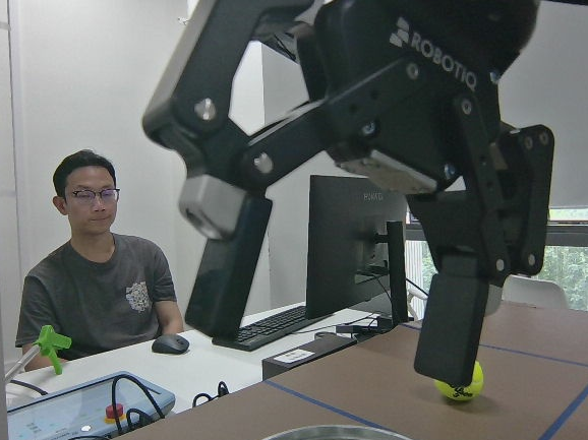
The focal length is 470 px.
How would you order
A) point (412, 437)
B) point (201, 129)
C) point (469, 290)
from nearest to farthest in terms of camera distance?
point (201, 129), point (469, 290), point (412, 437)

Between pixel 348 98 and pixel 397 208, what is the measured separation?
49.55 inches

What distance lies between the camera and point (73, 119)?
2.443 meters

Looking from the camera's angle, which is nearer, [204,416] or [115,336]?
[204,416]

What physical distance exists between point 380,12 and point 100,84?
2.711m

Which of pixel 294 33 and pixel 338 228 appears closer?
pixel 294 33

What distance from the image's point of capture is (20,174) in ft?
7.422

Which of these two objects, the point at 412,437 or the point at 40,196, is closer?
the point at 412,437

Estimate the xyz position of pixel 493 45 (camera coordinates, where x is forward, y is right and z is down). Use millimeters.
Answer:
(159, 68, -60)

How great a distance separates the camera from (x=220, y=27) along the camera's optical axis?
112 mm

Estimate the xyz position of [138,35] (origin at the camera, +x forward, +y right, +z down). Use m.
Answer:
(2.690, -0.885, -1.057)

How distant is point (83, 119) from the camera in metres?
2.480

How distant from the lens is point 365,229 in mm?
1204

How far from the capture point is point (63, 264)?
1487 millimetres

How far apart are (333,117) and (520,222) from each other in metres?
0.096

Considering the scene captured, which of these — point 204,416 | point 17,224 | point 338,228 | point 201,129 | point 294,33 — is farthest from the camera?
point 17,224

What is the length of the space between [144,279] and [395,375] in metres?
1.075

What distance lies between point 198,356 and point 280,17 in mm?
1198

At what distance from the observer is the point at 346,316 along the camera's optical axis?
156.6 cm

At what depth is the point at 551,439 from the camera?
0.560 m

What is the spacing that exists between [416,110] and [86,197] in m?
1.444

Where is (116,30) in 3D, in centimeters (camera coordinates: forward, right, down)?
(260.1, -97.9, -104.5)

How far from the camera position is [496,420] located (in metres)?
0.612
